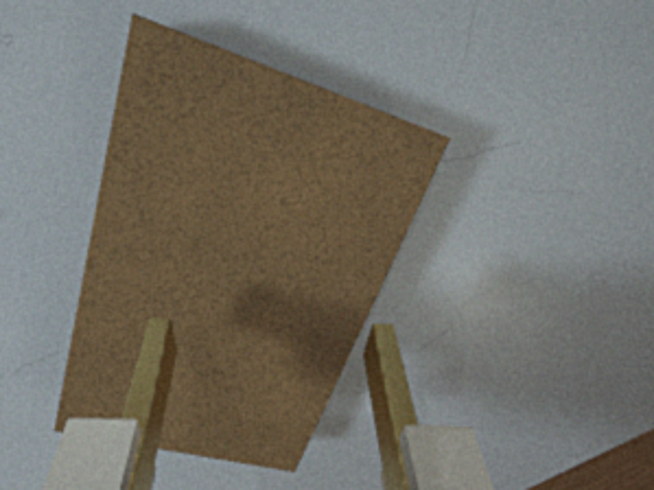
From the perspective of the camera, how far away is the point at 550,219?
0.221 metres

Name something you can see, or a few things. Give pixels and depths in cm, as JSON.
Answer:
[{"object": "box", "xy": [237, 243], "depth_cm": 15.9}]

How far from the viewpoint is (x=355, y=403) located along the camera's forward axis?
22.9 cm

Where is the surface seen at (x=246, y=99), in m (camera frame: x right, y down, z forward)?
(-0.029, -0.047, 0.146)

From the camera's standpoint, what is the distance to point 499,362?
0.242 meters

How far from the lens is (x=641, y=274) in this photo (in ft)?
0.801

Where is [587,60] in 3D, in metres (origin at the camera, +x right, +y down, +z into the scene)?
(0.103, -0.073, 0.201)

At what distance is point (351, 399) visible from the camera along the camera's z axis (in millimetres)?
227

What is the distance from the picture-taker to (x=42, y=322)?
0.573ft

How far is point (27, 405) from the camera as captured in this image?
184 mm

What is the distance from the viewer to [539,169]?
0.211 metres
